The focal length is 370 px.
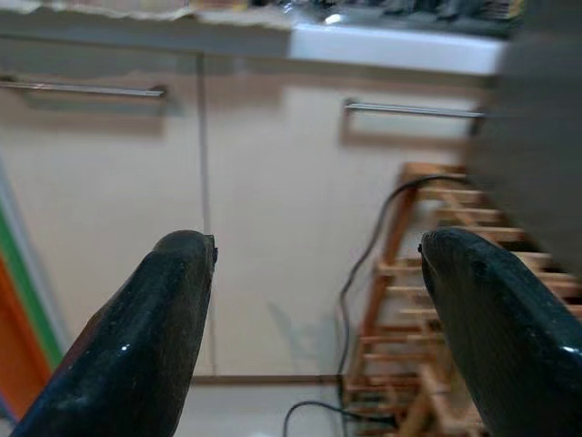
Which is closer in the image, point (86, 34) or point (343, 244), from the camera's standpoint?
point (86, 34)

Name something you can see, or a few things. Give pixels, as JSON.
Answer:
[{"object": "wooden rack", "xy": [409, 274]}]

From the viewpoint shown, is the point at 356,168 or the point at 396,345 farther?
the point at 396,345

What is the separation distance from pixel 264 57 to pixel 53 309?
24.06 inches

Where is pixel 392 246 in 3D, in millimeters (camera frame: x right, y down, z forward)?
(172, 55, 616)

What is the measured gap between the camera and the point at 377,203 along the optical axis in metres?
0.594

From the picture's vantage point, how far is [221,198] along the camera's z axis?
57.6cm

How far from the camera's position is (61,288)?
67.1 centimetres

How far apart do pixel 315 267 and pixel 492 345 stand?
0.598 meters

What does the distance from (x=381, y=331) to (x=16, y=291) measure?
682 millimetres

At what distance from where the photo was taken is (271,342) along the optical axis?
79.3cm

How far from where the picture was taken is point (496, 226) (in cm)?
45.6

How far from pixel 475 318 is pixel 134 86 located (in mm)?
499

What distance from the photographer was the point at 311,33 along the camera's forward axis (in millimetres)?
444

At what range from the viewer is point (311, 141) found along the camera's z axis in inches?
20.86

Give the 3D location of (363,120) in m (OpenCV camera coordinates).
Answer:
(0.103, -0.128, 0.512)

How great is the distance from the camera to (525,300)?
0.213 ft

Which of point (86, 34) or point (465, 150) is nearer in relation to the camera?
point (86, 34)
